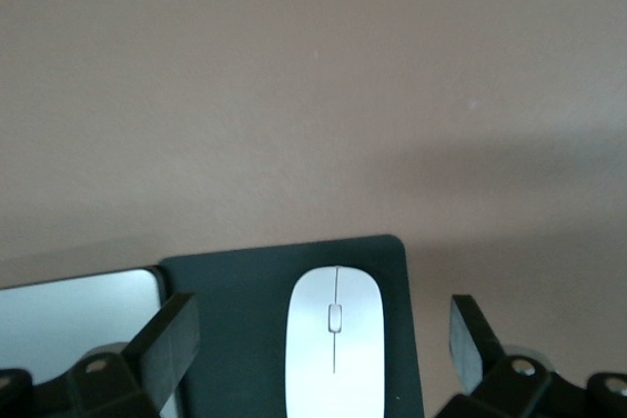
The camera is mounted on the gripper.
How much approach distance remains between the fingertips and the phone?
3.9 inches
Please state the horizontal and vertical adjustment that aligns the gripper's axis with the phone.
Left 7.1 inches and down 2.1 inches
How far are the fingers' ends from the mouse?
3.9 inches
